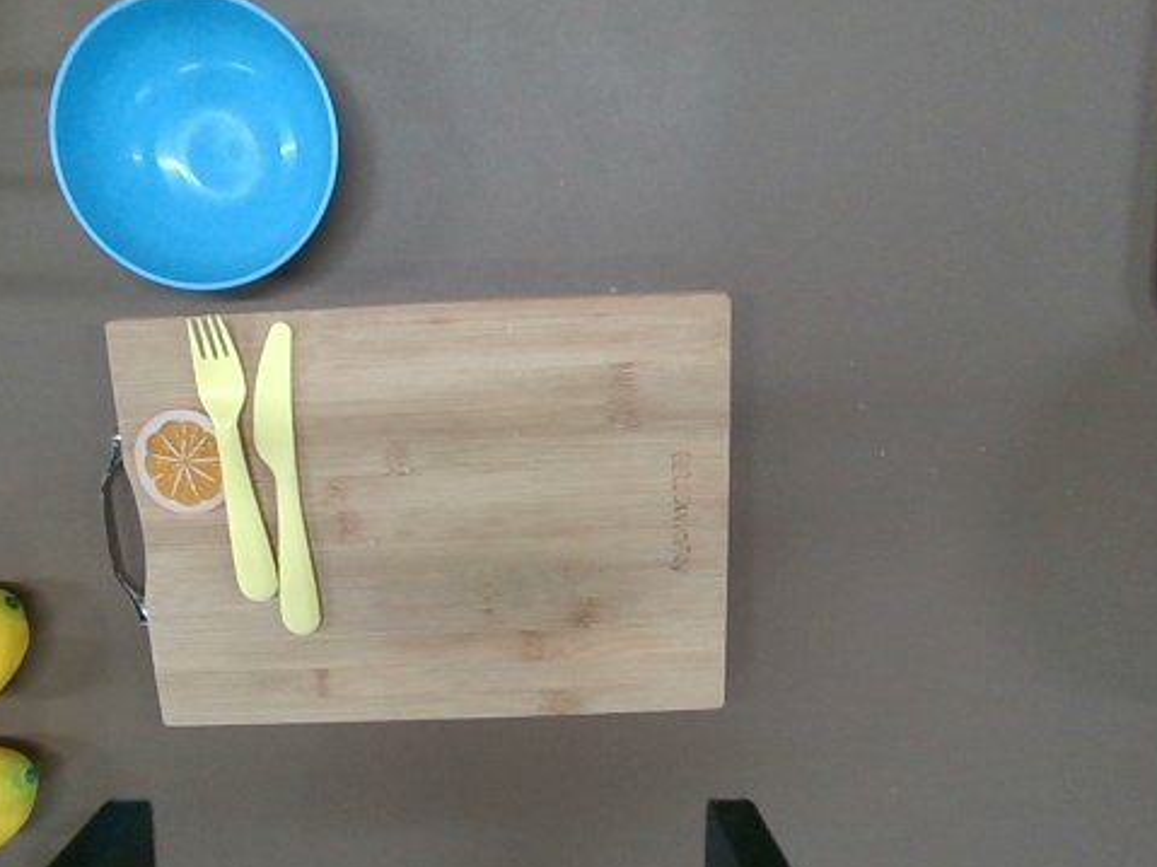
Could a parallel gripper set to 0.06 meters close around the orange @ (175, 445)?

Yes.

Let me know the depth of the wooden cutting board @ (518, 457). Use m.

Around 0.507 meters.

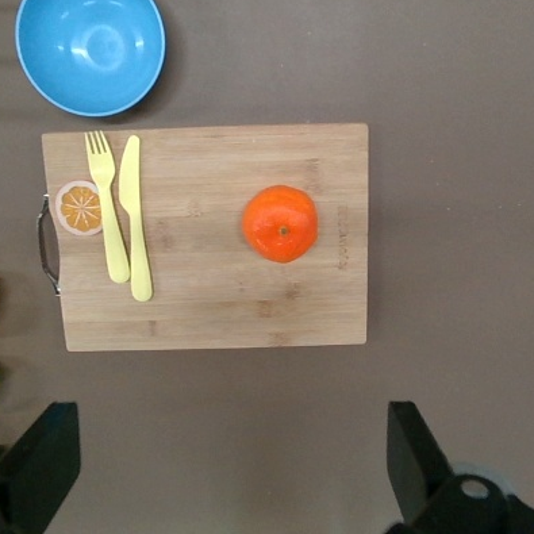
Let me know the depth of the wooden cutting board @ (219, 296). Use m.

Around 0.562 meters.

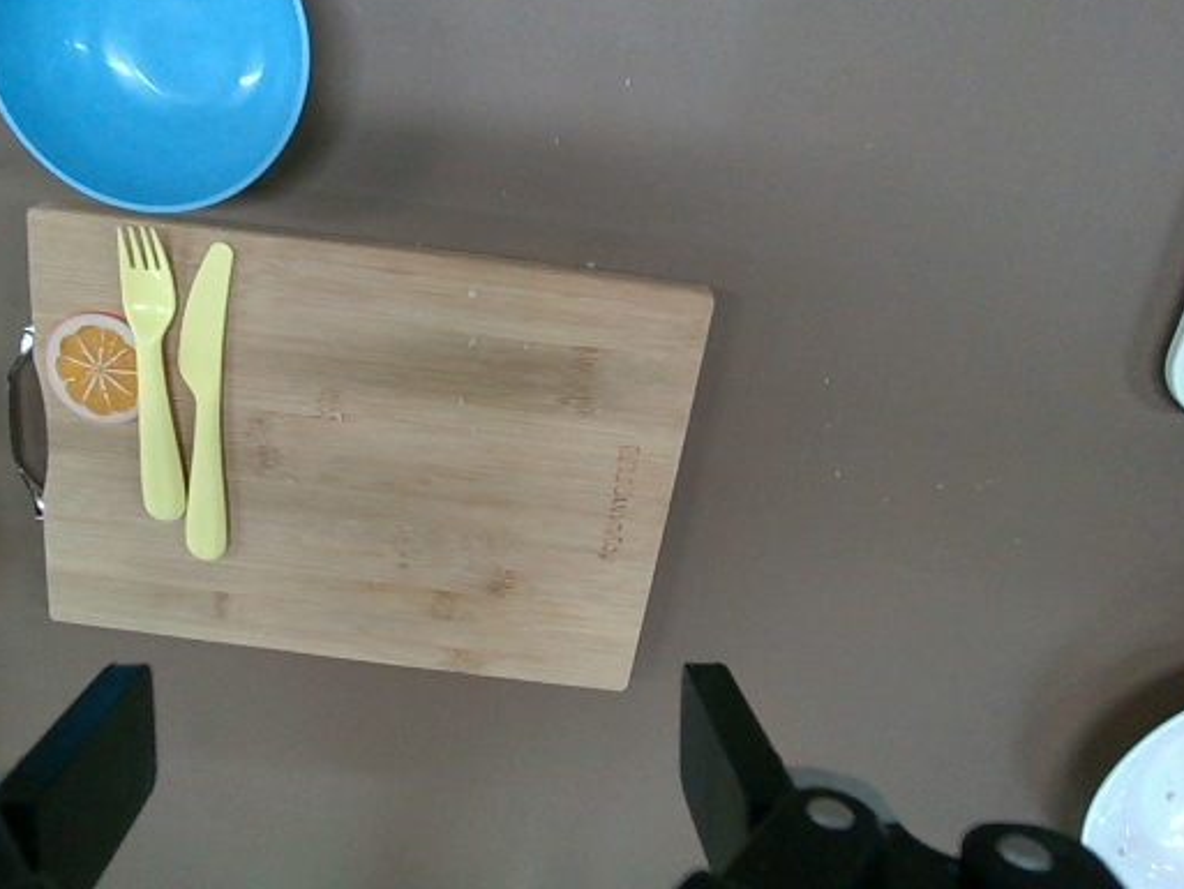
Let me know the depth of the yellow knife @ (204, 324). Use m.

Around 0.436 meters.

